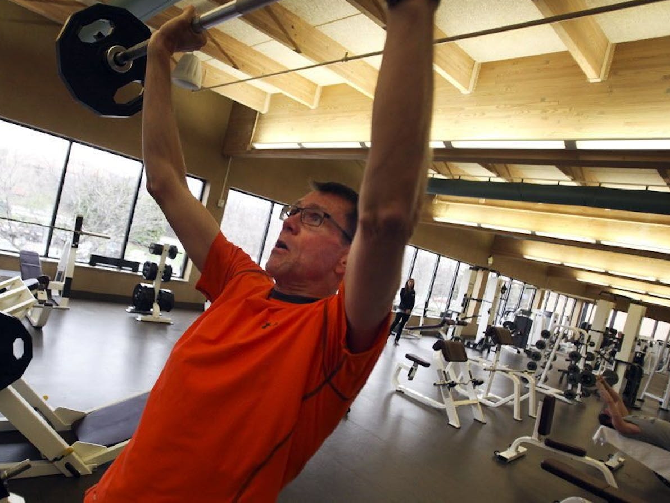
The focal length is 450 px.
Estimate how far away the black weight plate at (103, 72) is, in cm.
113.4
